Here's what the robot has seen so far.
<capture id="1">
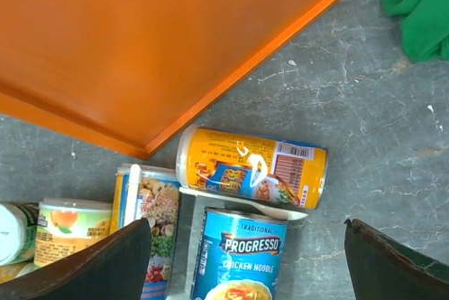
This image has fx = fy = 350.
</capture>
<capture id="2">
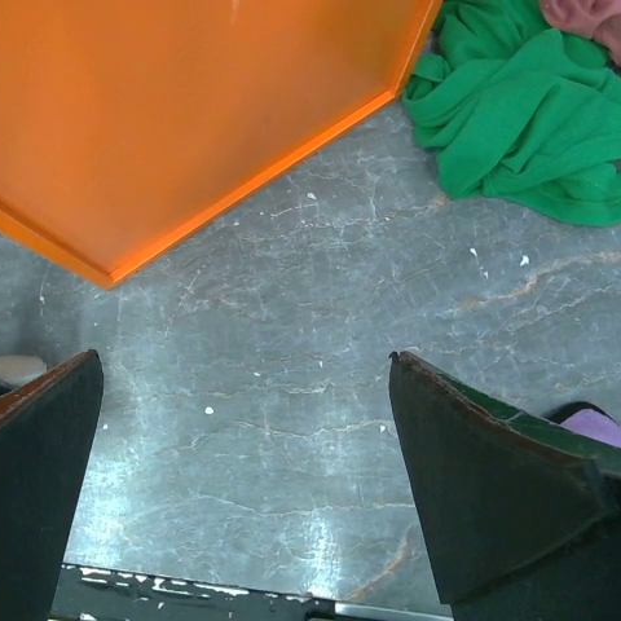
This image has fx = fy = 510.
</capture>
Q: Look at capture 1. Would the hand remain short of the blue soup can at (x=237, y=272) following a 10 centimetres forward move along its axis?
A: No
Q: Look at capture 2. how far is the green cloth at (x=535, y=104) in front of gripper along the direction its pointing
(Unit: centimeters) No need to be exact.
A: 29 centimetres
